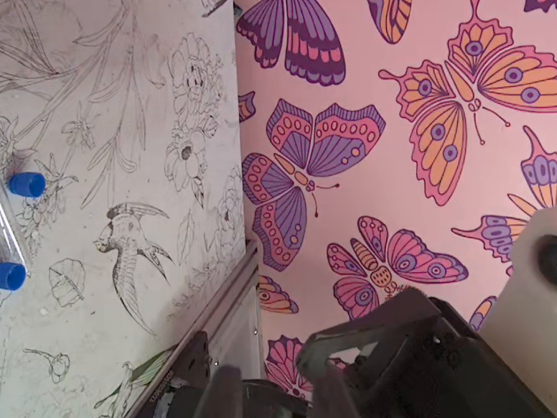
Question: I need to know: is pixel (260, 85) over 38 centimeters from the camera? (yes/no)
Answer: yes

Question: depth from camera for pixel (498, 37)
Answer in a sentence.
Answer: The camera is separated from pixel (498, 37) by 59.2 centimeters.

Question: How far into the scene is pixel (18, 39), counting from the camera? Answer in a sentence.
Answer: Pixel (18, 39) appears at a camera distance of 31.2 centimeters.

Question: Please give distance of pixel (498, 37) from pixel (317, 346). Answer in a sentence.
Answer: The actual distance between pixel (498, 37) and pixel (317, 346) is close to 52.9 centimeters.

